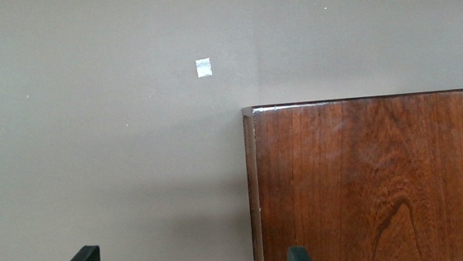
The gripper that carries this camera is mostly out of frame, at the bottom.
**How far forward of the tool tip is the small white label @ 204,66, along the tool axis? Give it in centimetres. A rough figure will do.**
The approach-axis offset between the TCP and the small white label @ 204,66 is 40 centimetres.

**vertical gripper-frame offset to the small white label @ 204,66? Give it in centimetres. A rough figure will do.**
In the gripper's frame, the small white label @ 204,66 sits relative to its pointing line, up or down, at 14 centimetres up.

